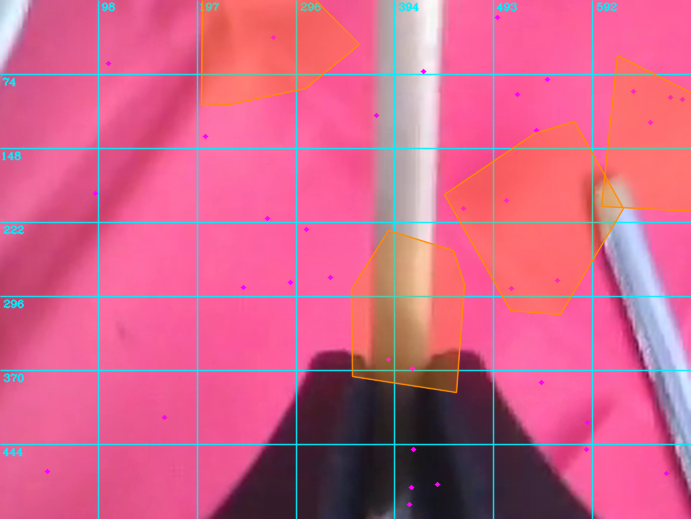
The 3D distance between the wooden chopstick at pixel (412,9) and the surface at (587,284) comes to 20 centimeters.
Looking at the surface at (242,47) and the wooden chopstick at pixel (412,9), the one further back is the surface at (242,47).
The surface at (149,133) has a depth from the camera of 28 centimeters.
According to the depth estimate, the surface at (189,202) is 28 centimeters from the camera.
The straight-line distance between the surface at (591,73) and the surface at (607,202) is 4 centimeters.
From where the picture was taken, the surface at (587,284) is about 28 centimeters away.
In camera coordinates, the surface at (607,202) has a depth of 28 centimeters.
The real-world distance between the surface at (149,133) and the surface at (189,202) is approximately 2 centimeters.
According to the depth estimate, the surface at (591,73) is 28 centimeters from the camera.
